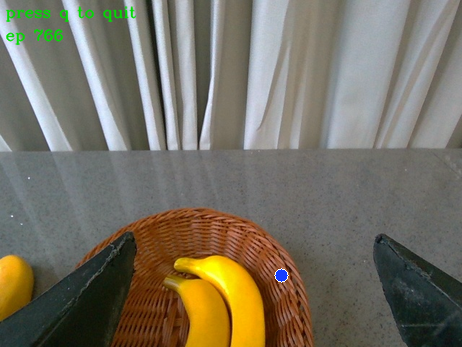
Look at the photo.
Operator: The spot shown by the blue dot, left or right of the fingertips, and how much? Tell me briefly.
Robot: Roughly 0.044 m right.
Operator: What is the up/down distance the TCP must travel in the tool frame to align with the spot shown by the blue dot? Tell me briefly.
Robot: Estimate: 0.166 m down.
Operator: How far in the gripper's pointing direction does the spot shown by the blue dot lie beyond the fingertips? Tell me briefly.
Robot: The spot shown by the blue dot: 0.130 m.
